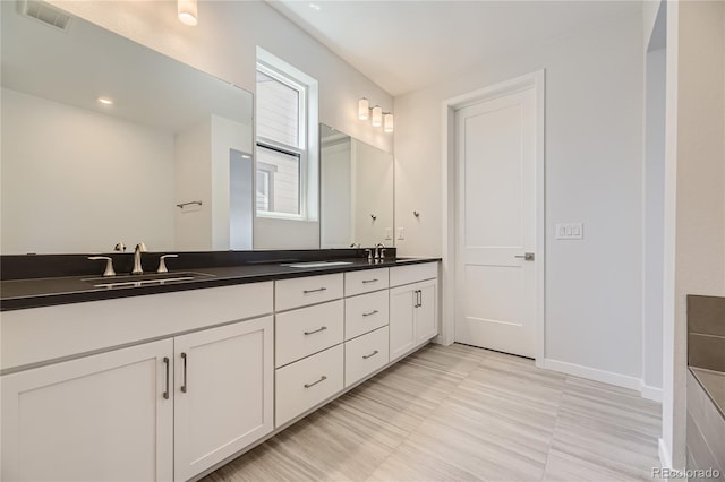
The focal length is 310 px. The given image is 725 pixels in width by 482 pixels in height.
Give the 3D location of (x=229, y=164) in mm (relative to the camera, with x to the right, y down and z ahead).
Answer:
(-796, -458, 1829)

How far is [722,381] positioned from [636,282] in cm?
128

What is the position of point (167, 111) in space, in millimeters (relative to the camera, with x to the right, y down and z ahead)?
(-1027, -682, 1606)

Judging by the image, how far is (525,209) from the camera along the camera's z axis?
256cm

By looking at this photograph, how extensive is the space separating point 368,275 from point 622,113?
2.04 meters

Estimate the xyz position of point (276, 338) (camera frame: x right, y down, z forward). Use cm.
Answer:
(-40, 46, 142)

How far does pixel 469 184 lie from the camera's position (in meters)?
2.88

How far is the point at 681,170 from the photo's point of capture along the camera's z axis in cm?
120

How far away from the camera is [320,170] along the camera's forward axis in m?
2.46

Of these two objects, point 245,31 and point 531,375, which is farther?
point 531,375

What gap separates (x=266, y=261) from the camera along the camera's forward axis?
6.77 feet

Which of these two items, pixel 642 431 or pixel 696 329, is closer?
pixel 696 329

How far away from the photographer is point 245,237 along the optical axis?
76.0 inches

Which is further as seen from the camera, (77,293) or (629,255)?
(629,255)

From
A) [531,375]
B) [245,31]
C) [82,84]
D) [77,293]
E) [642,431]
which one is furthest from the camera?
[531,375]

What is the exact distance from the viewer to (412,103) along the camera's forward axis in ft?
10.2

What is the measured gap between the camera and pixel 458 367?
2.42m

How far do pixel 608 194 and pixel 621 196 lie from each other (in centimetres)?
7

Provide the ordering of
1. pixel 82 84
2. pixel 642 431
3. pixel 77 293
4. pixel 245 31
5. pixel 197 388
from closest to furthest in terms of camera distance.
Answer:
pixel 77 293, pixel 197 388, pixel 82 84, pixel 642 431, pixel 245 31

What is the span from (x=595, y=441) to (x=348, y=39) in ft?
9.77

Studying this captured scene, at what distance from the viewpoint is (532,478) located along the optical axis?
4.21 feet

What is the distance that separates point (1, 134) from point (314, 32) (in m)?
1.92

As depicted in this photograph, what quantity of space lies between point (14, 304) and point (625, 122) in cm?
311
